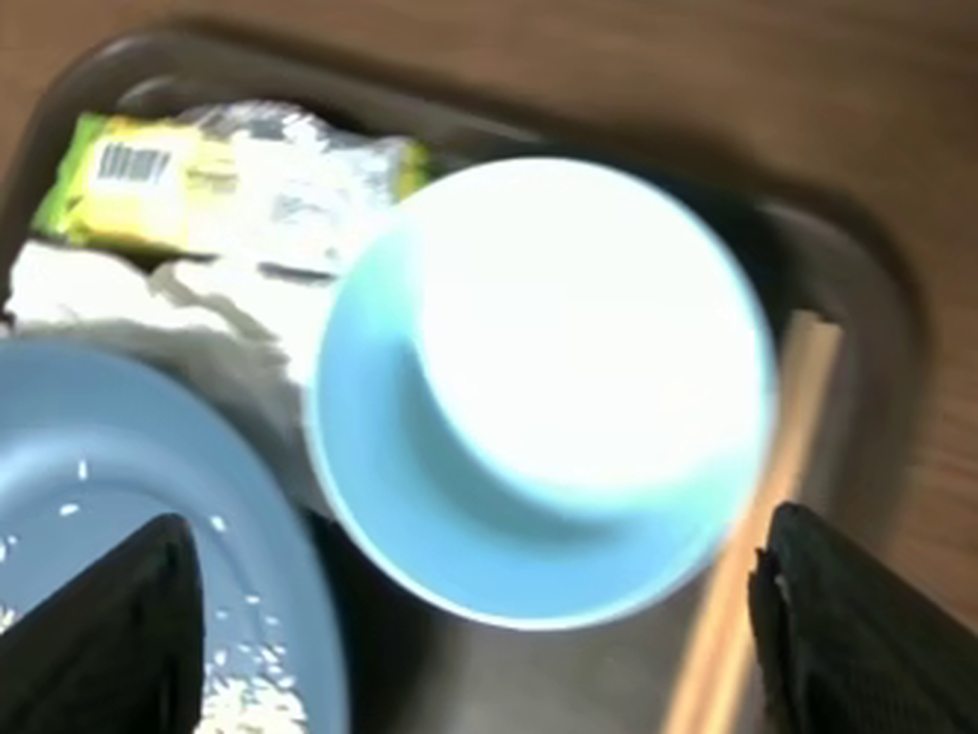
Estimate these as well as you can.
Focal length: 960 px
true width of the light-blue cup: 4.7in
